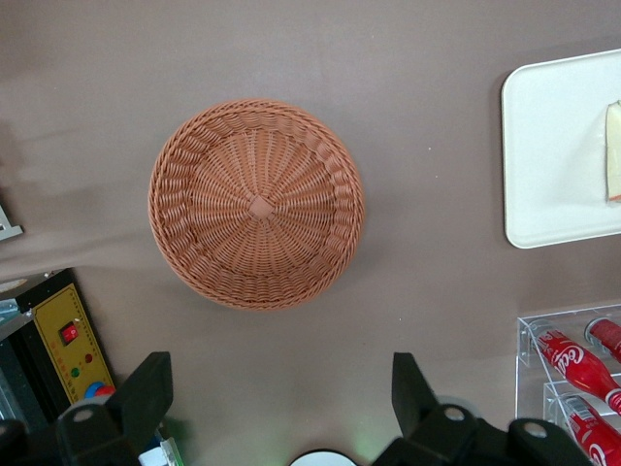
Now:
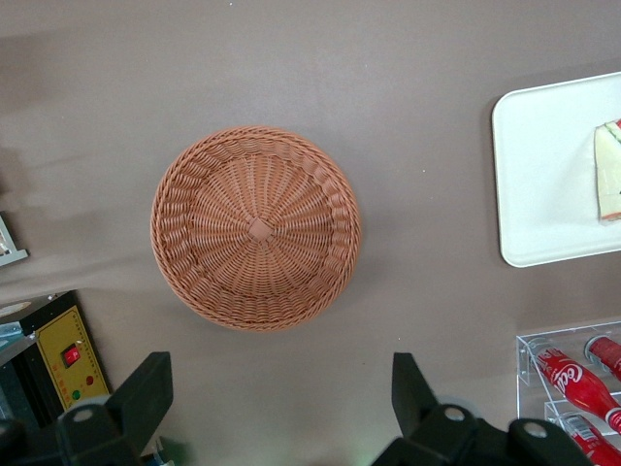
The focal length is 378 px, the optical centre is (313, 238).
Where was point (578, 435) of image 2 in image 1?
[577, 415]
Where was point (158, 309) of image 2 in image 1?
[157, 287]
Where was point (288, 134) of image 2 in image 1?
[291, 108]
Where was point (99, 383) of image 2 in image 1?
[98, 361]
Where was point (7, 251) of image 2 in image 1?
[1, 227]
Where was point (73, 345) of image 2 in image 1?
[71, 323]
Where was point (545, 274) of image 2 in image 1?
[549, 255]
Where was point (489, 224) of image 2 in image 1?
[494, 204]
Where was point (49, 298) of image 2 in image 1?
[46, 275]
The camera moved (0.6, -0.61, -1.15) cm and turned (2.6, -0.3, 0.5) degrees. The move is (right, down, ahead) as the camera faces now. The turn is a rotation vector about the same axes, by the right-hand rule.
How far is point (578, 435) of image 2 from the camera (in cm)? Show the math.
In image 1: (577, 415)
Lens distortion: small
Corrected for the turn = (577, 415) rotated by (-2.6, 0.3, -0.5) degrees = (588, 435)
Parallax in x = 588 - 578 = 10 px
Pixels from centre = 588 - 313 = 275 px
Depth = (focal length × move right - pixels from centre × move ahead) / parallax = (378 × 0.6 - 275 × (-1.15)) / 10 = (226.8 - (-316.25)) / 10 = 543.05 / 10 = 54.3 cm
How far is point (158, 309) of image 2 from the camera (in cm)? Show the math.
In image 1: (157, 287)
Lens distortion: small
Corrected for the turn = (157, 287) rotated by (-2.6, 0.3, -0.5) degrees = (159, 306)
Parallax in y = 306 - 309 = -3 px, too small to triangulate
Depth ≈ 60.7 cm
